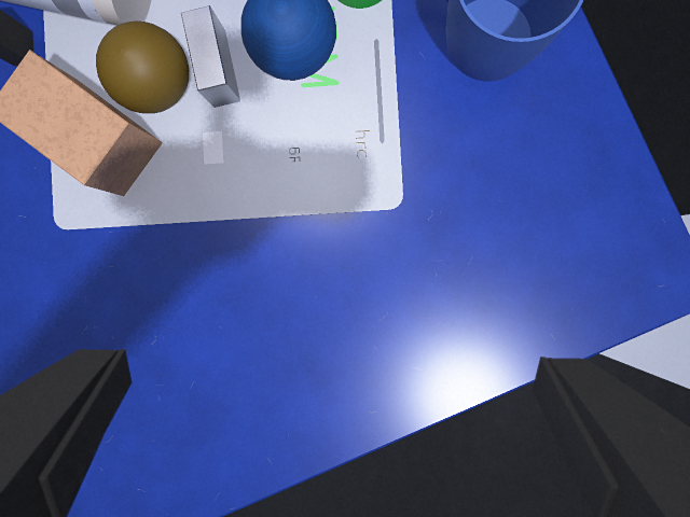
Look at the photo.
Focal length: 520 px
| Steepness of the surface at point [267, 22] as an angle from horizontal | 22° |
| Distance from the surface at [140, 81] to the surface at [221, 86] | 5 centimetres |
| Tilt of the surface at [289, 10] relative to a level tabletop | 10° |
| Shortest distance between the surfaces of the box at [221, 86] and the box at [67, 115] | 5 centimetres |
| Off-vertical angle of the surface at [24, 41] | 0° |
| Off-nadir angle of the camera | 3° |
